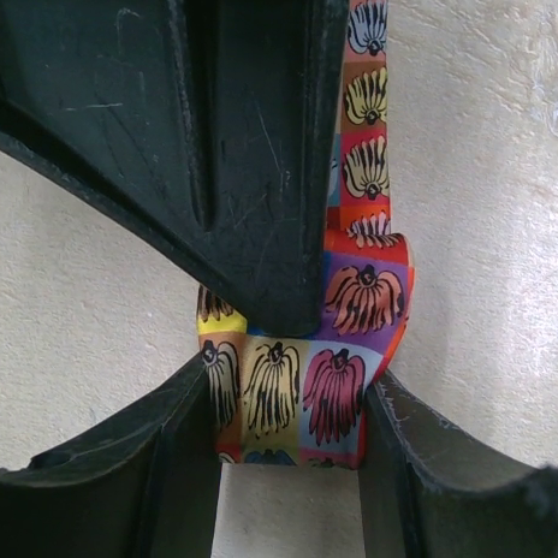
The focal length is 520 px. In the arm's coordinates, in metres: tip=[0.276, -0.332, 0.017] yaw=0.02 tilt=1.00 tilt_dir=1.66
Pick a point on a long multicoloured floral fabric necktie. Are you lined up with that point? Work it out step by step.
Long multicoloured floral fabric necktie: at (291, 383)
Where the gripper would land if it went straight down: (292, 356)
Gap right in the picture ≈ 0.004 m
Gap up in the picture ≈ -0.006 m
Picture right, in the arm's axes = (cos(yaw), sin(yaw)) = (cos(0.02), sin(0.02)) = (1.000, 0.020)
Picture up, in the arm's axes = (-sin(yaw), cos(yaw)) = (-0.020, 1.000)
Move = gap right × picture right + gap up × picture up = 0.004 × (1.000, 0.020) + (-0.006) × (-0.020, 1.000) = (0.004, -0.006) m
New position = tip + move = (0.276, -0.332) + (0.004, -0.006) = (0.280, -0.338) m
Length of the move = √(0.004² + (-0.006)²) = 0.007 m
Lined up (within 0.02 m)? 0.007 < 0.02, so yes
